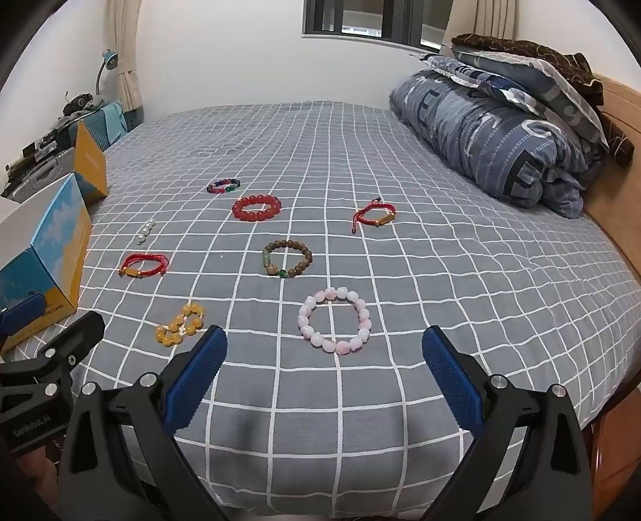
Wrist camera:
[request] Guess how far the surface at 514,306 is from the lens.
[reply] Roughly 24.1 cm.
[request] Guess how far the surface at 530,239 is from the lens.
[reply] Roughly 34.7 cm.
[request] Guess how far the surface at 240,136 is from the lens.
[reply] Roughly 77.3 cm.
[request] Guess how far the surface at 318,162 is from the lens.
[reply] Roughly 58.6 cm.
